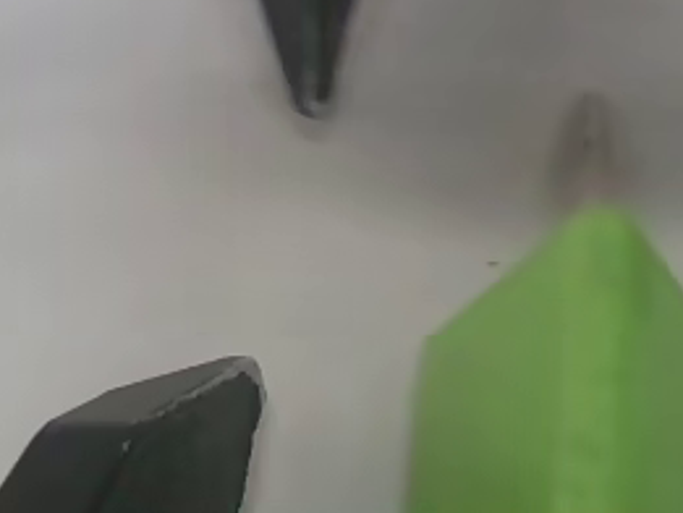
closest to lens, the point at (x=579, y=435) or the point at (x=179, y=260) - The point at (x=579, y=435).
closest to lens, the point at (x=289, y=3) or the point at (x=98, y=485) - The point at (x=98, y=485).
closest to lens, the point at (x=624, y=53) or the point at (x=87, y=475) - The point at (x=87, y=475).
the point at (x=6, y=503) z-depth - 2.8 inches.
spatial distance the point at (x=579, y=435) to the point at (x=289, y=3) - 2.5 inches.
